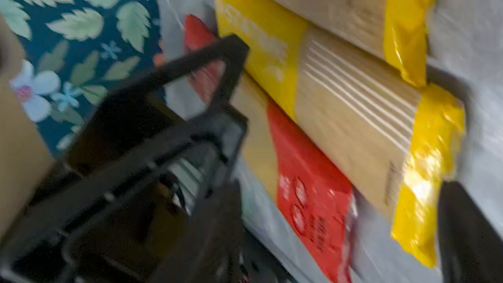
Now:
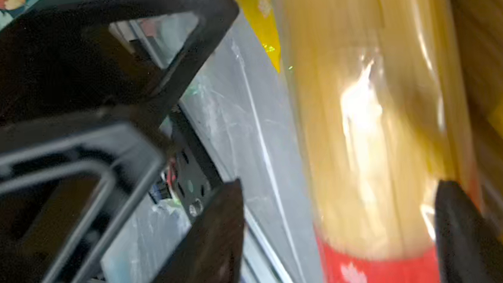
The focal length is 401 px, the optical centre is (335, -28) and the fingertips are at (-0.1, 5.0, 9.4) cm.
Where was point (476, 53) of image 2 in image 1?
[368, 25]
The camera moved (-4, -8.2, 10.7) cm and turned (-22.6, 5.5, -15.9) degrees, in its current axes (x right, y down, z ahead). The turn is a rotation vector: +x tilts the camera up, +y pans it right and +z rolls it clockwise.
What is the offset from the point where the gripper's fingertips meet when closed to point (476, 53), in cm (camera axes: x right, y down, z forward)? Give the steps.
Same point in image 1: (368, 25)
Lens distortion: small
Corrected for the turn = (368, 25) rotated by (22.6, -5.5, 15.9) degrees = (336, -132)
Disparity in y = -132 − 53 = -185 px
Pixels from centre = -132 − (-28) = -104 px
Depth = (focal length × move down − pixels from centre × move ahead) ÷ disparity = (401 × (-8.2) − (-104) × 10.7) ÷ (-185) = (-3288.2 − (-1112.8)) ÷ (-185) = -2175.4 ÷ (-185) = 11.8 cm
Right of the camera ≈ 4.1 cm
Down from the camera ≈ 2.2 cm
Offset = (right, down, depth) − fingertips = (4.1, 2.2, 11.8) − (-0.1, 5.0, 9.4) = (4.2, -2.8, 2.4) cm
Would the fingertips close on that exact spot? no
